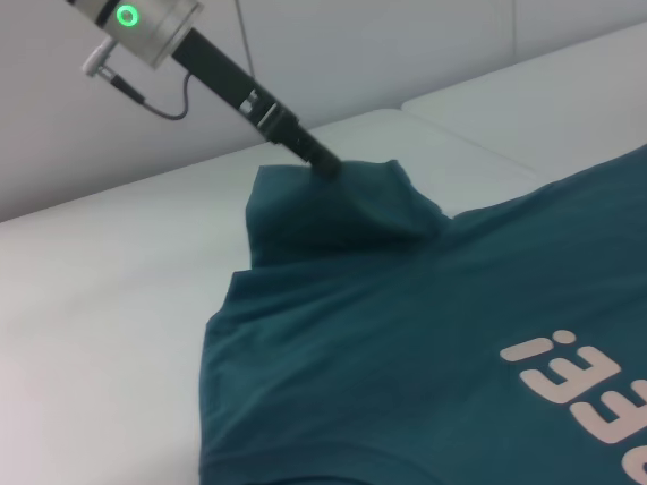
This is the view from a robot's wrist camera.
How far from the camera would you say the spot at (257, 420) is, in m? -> 0.431
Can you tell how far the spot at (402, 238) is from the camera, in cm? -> 57.7
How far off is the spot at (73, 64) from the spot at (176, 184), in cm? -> 17.5
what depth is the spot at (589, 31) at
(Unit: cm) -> 103.9
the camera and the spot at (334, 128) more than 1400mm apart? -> No
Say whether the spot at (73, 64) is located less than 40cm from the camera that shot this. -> No
